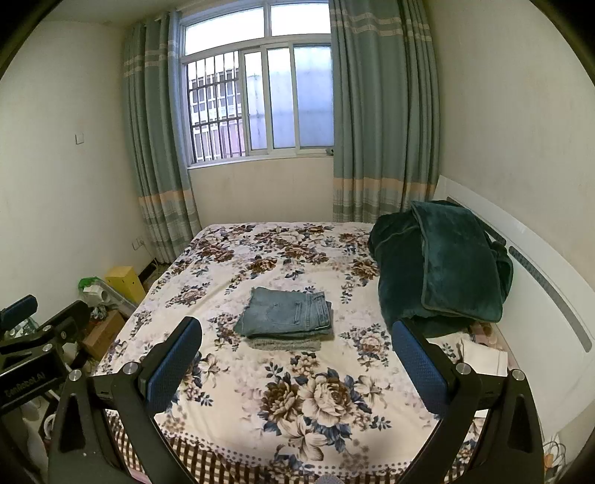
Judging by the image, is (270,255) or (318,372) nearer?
(318,372)

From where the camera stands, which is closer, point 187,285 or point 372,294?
point 372,294

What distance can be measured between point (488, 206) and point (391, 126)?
948 millimetres

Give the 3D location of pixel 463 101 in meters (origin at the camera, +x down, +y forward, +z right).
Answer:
(-1.042, 0.983, 1.168)

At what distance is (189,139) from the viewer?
1900 millimetres

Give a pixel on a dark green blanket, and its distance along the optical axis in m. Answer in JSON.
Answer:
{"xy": [442, 260], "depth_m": 0.759}

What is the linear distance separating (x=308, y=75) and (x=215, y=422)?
7.519 feet

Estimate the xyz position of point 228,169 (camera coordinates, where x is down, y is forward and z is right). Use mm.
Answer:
(-733, 1872, -577)

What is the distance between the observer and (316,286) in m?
1.138

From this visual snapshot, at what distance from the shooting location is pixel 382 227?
117.6 centimetres

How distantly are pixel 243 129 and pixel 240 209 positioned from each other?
75.6cm

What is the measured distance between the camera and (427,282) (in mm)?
742

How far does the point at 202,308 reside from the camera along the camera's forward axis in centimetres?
104.1

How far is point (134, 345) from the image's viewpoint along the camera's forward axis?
812 millimetres

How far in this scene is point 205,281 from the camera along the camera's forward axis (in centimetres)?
121.6

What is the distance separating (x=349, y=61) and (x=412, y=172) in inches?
39.81

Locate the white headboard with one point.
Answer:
(550, 297)

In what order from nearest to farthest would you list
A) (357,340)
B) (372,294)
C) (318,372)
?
(318,372), (357,340), (372,294)

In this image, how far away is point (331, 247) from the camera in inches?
56.79
